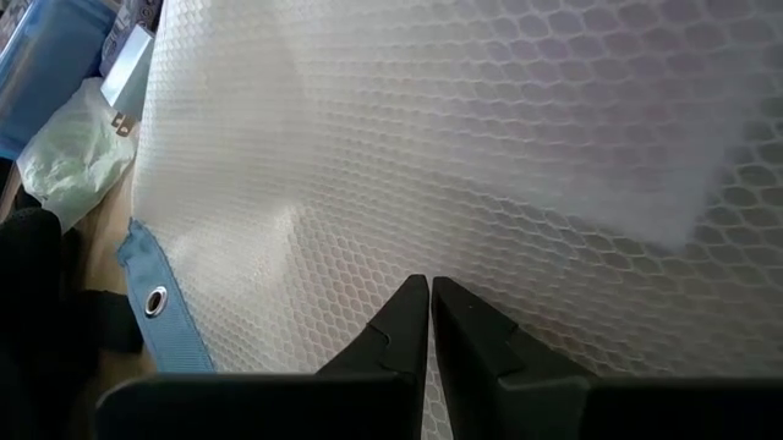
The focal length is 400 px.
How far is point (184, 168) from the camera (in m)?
0.17
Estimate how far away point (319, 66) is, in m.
0.13
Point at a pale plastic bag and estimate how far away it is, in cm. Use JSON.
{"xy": [75, 159], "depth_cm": 22.8}
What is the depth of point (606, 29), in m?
0.08
